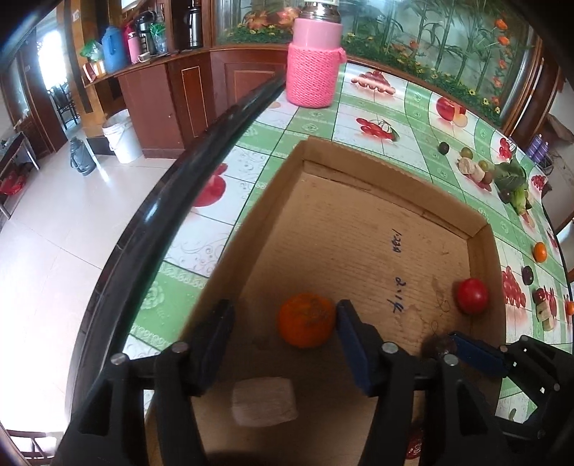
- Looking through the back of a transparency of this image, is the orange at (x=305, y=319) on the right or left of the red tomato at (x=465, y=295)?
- right
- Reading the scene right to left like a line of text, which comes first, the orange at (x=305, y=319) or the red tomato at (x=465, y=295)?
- the red tomato
